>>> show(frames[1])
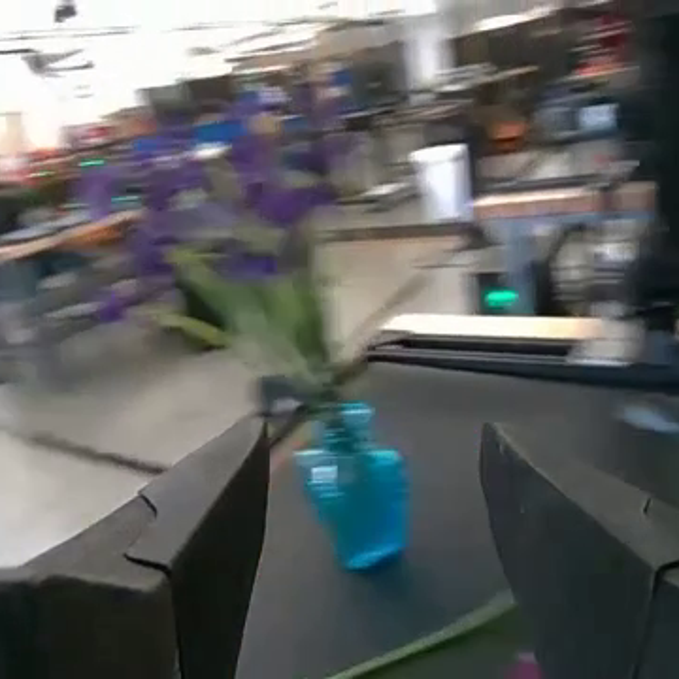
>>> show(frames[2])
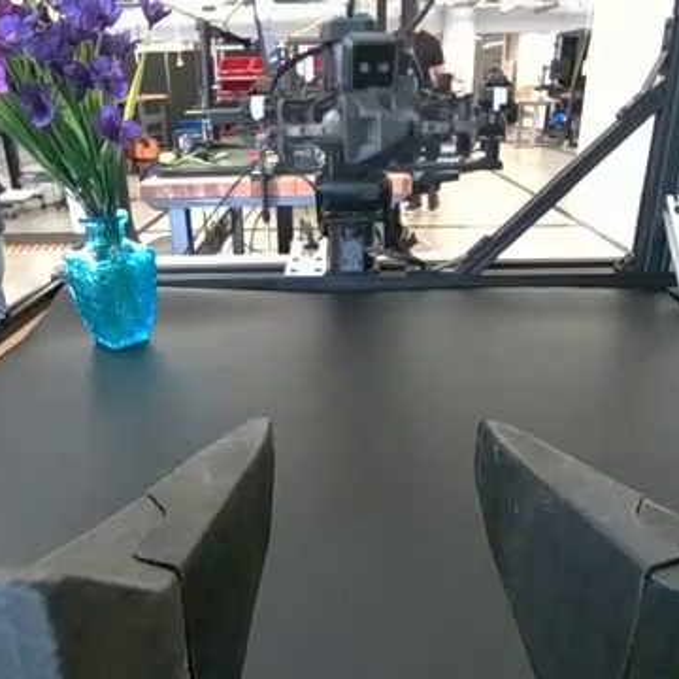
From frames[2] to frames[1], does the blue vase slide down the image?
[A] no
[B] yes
[B] yes
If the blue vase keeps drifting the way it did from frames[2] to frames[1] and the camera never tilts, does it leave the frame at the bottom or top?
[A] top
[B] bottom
[B] bottom
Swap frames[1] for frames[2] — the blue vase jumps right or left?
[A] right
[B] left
[B] left
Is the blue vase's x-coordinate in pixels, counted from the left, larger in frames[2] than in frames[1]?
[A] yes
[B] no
[B] no
